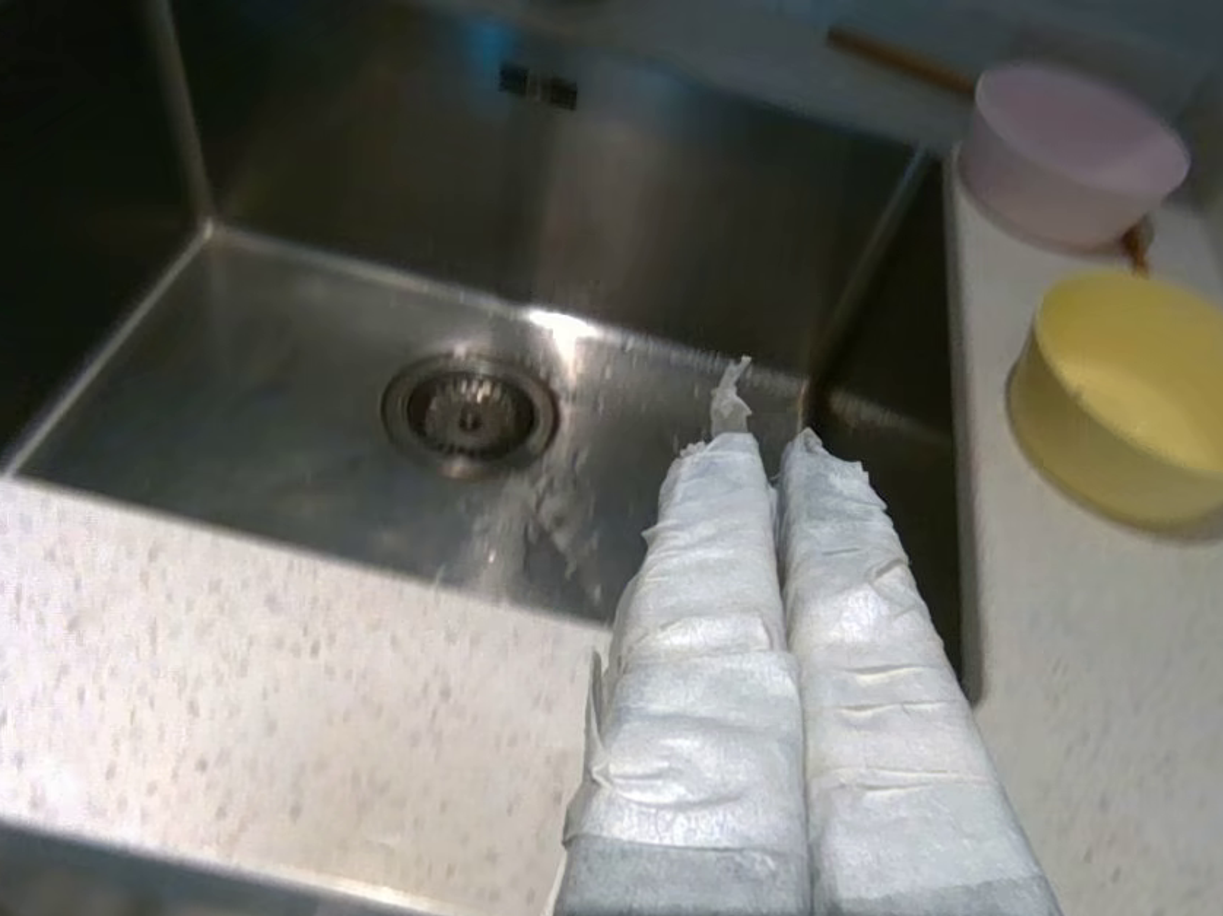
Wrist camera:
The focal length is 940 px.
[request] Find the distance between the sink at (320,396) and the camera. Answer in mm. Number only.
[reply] 637
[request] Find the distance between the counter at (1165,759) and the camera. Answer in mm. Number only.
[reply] 321
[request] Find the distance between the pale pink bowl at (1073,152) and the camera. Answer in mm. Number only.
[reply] 504
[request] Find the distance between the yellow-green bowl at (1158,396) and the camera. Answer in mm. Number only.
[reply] 423
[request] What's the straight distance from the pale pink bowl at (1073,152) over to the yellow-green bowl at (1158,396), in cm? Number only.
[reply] 16.5
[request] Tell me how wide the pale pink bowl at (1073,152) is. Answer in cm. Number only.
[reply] 10.6
